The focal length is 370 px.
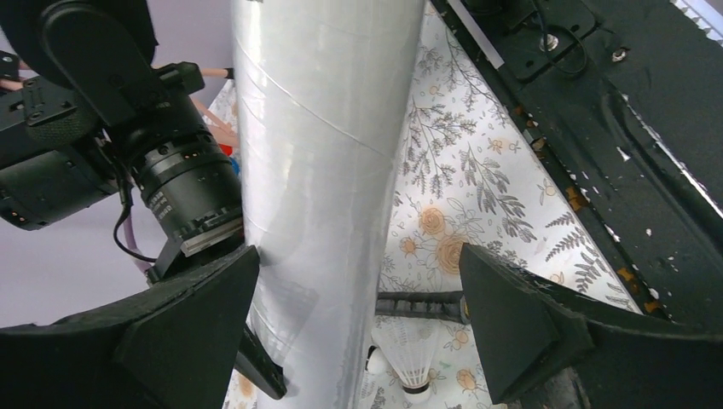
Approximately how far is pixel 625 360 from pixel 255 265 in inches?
4.90

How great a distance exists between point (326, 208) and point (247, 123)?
0.041 metres

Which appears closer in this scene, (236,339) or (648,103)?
(236,339)

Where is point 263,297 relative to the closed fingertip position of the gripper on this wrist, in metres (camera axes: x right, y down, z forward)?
(-0.042, 0.021, 0.012)

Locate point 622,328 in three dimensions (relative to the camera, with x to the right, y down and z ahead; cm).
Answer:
(4.8, 2.2, 6.6)

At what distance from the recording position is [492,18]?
34.3 centimetres

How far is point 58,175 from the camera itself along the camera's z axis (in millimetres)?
211

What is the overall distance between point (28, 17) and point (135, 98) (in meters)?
0.049

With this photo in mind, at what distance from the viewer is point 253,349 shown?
177 mm

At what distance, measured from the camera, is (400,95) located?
0.410 ft

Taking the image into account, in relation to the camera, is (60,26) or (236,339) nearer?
(236,339)

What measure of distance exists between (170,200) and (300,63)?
143mm

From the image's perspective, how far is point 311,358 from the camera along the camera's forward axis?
0.169 meters

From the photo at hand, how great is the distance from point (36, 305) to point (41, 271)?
2.42 inches

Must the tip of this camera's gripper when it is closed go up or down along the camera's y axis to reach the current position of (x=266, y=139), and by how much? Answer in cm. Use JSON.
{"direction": "up", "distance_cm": 4.3}

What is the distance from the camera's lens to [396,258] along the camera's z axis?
402mm

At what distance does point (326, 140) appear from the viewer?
0.122 meters

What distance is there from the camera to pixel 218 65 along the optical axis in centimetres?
65.8

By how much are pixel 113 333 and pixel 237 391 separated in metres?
0.602

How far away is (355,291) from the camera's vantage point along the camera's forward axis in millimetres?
154

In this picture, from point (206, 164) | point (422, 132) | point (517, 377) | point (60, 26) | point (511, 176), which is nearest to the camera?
point (517, 377)

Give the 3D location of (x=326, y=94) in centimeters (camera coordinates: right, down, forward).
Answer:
(-1.1, -3.6, 11.4)

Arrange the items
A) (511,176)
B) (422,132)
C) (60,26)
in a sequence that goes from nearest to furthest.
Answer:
(60,26), (511,176), (422,132)

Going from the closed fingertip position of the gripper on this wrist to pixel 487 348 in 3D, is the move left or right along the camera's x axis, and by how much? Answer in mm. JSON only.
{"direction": "right", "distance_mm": 42}

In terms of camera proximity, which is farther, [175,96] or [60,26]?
[175,96]

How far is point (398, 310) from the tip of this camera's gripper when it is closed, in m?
0.240

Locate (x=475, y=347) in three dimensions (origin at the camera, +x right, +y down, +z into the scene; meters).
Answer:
(0.103, 0.128, 0.336)
